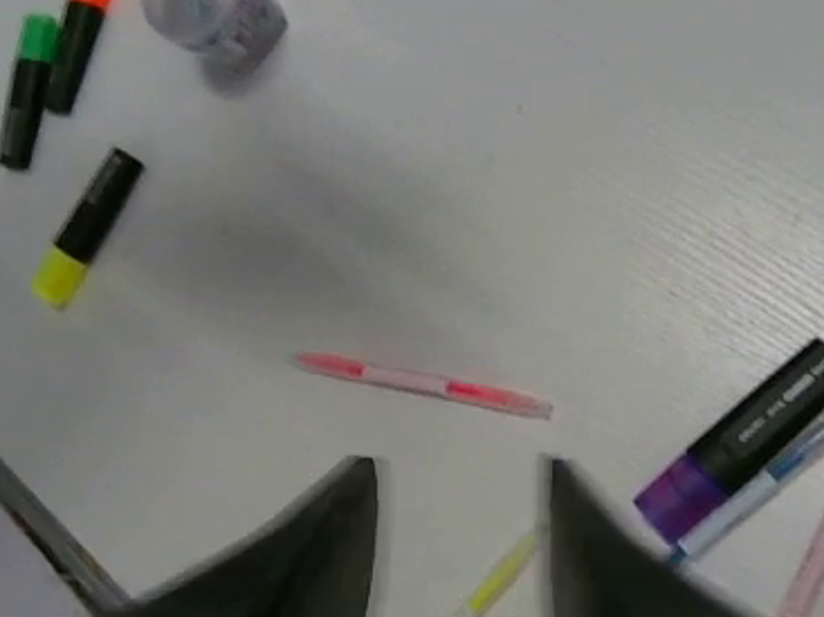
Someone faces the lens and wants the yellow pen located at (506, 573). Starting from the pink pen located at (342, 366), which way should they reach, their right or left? left
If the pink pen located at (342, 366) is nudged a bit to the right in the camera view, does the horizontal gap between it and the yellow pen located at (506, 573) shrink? yes
